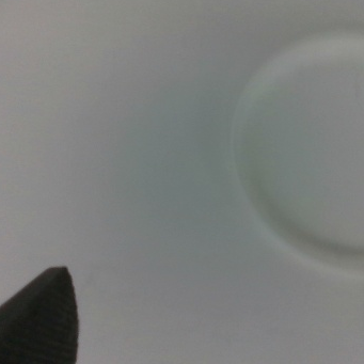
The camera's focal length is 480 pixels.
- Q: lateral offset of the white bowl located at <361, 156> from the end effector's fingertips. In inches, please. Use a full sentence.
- The left/right displacement of the white bowl located at <361, 156> relative to the tool tip is 4.3 in right.
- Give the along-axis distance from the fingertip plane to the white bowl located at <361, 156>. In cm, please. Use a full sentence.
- Ignoring sideways offset, the white bowl located at <361, 156> is ahead of the fingertips along the tool axis by 24.2 cm.
